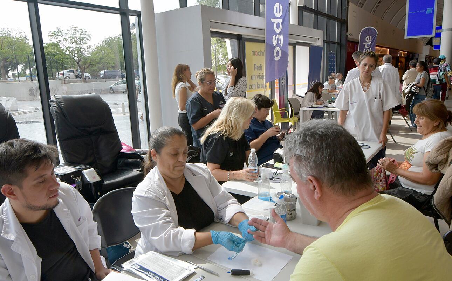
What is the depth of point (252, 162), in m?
2.678
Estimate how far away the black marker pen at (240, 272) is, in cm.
128.8
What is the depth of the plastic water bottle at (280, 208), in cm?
172.9
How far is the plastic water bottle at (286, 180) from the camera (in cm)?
216.8
